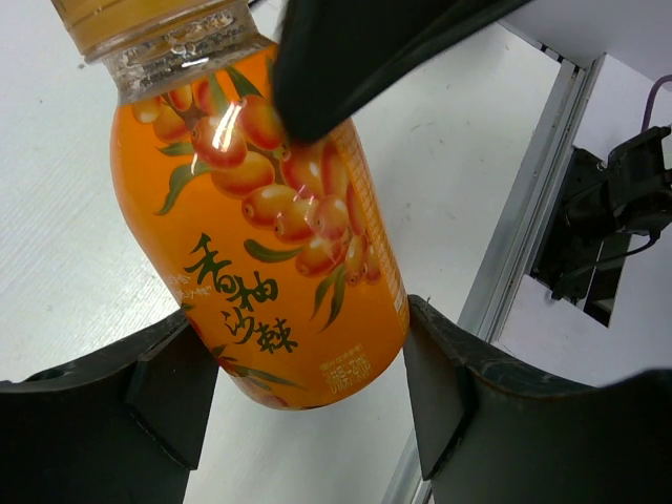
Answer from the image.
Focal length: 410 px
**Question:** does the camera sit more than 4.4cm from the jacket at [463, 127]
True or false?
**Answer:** I can't see the jacket here.

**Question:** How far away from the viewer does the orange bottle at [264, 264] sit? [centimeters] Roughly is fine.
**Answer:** about 9cm

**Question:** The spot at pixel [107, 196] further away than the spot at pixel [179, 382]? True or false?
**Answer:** true

